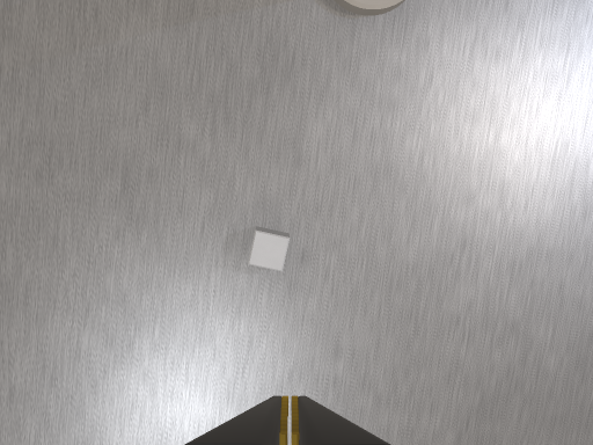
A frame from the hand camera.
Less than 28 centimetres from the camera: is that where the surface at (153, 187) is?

no

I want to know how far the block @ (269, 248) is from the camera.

42.6 centimetres

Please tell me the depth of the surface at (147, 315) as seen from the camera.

45.9 centimetres

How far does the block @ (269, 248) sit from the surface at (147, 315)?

13.6 centimetres

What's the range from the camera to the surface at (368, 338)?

47.0 centimetres

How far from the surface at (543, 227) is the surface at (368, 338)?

19.5 centimetres

